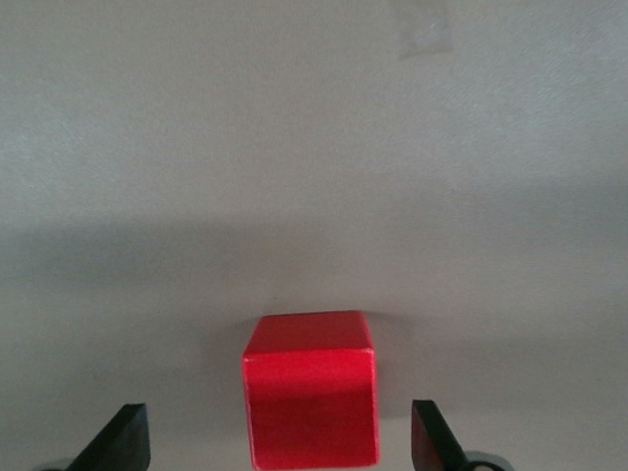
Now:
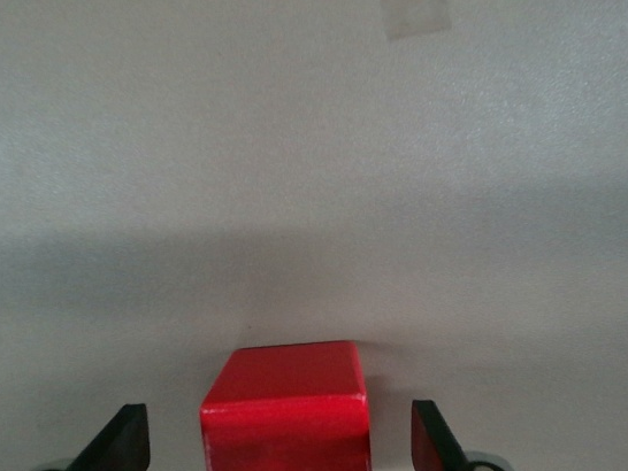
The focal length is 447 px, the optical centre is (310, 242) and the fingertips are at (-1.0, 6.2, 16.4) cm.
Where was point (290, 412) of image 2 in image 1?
[313, 361]
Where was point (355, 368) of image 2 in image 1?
[366, 331]
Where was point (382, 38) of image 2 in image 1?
[393, 57]
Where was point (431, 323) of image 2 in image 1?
[429, 298]
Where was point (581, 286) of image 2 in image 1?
[554, 270]
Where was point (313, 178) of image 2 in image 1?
[331, 173]
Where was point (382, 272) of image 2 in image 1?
[388, 254]
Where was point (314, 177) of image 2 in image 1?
[332, 172]
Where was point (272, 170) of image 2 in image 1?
[297, 166]
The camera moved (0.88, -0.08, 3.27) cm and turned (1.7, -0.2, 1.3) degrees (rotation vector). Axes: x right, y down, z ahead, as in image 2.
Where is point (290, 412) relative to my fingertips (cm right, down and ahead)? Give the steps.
In image 1: (313, 361)
Lens distortion: small
Corrected for the turn = (313, 361) rotated by (-1.7, 0.2, -1.3) degrees = (317, 375)
Parallax in y = 375 - 412 = -37 px
Pixels from centre = 375 - 242 = 133 px
Depth = (focal length * move down - pixels from centre * move ahead) / parallax = (447 * (-0.08) - 133 * 3.27) / (-37) = (-35.76 - 434.91) / (-37) = -470.67 / (-37) = 12.7 cm
Right of the camera = (x - centre x) * depth / focal length = (290 - 310) * 12.7 / 447 = -0.6 cm
Down from the camera = (y - centre y) * depth / focal length = (412 - 242) * 12.7 / 447 = 4.8 cm
From the fingertips = (right, down, depth) - fingertips = (-0.6, 4.8, 12.7) - (-1.0, 6.2, 16.4) = (0.4, -1.4, -3.7) cm
Between the fingers? maybe
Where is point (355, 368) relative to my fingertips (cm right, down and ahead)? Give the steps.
In image 1: (366, 331)
Lens distortion: small
Corrected for the turn = (366, 331) rotated by (-1.7, 0.2, -1.3) degrees = (370, 344)
Parallax in y = 344 - 368 = -24 px
Pixels from centre = 344 - 242 = 102 px
Depth = (focal length * move down - pixels from centre * move ahead) / parallax = (447 * (-0.08) - 102 * 3.27) / (-24) = (-35.76 - 333.54) / (-24) = -369.3 / (-24) = 15.4 cm
Right of the camera = (x - centre x) * depth / focal length = (355 - 310) * 15.4 / 447 = 1.6 cm
Down from the camera = (y - centre y) * depth / focal length = (368 - 242) * 15.4 / 447 = 4.3 cm
From the fingertips = (right, down, depth) - fingertips = (1.6, 4.3, 15.4) - (-1.0, 6.2, 16.4) = (2.6, -1.9, -1.0) cm
Between the fingers? no
